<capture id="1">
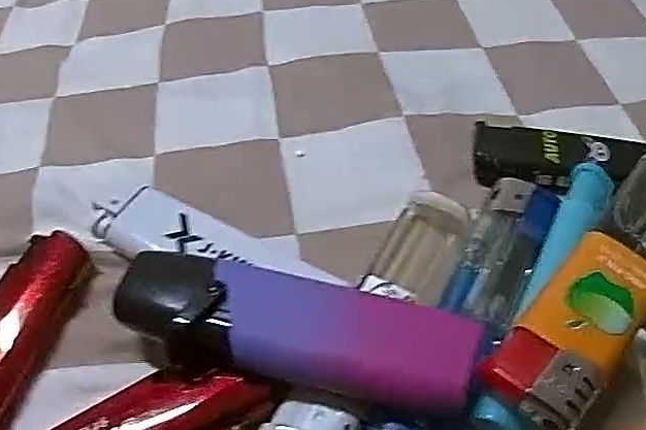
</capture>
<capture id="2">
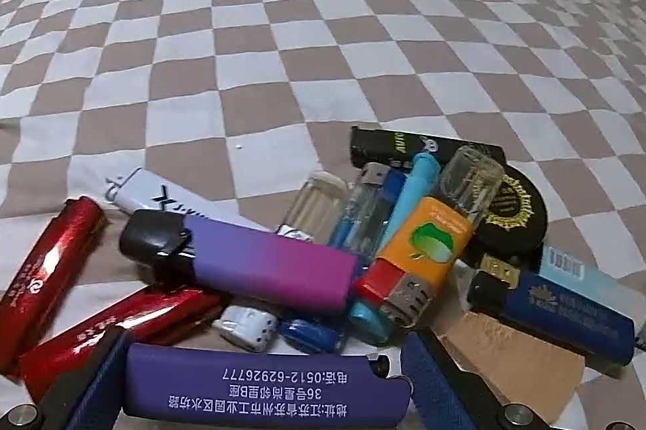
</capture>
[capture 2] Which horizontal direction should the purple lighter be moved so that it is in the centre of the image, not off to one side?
right
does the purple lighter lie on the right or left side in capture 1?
left
